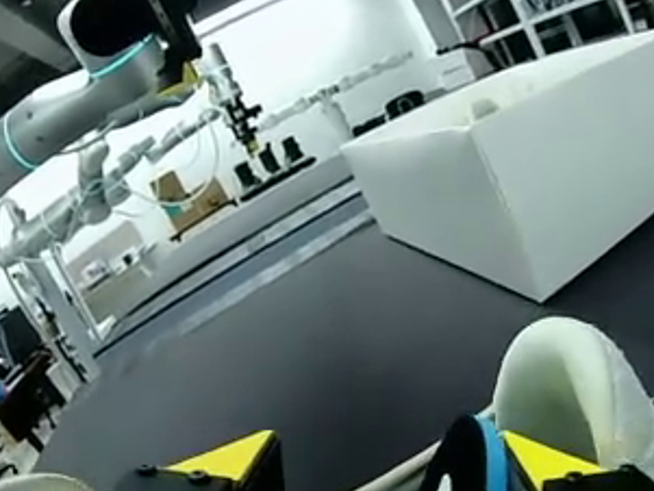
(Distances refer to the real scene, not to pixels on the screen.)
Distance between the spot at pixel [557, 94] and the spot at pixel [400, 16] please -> Best guess: 486.4 centimeters.
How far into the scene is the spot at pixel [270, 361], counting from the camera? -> Close to 47.0 centimeters.
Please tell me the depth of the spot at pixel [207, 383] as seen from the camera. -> Approximately 50.8 centimeters.
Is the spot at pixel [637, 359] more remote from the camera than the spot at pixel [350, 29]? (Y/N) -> N
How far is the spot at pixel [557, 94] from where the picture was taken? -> 27.3 centimeters or so.
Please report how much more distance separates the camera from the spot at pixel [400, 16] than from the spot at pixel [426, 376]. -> 416.3 centimeters, approximately.
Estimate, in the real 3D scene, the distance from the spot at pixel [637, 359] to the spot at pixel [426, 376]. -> Around 14.6 centimeters.
